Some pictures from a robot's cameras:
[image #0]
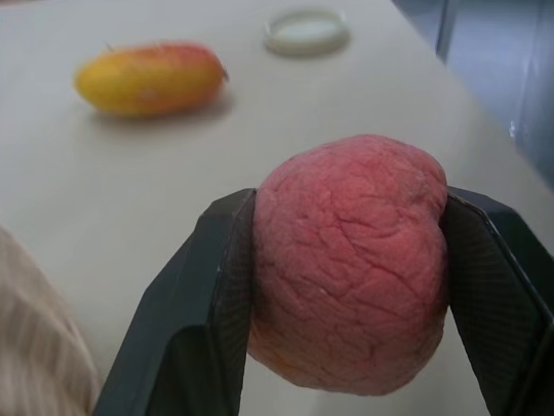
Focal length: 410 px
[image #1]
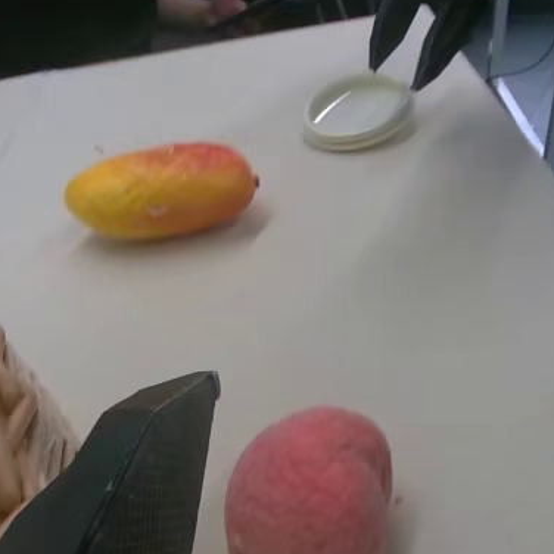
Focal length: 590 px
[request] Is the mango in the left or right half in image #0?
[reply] left
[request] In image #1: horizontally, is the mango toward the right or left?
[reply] left
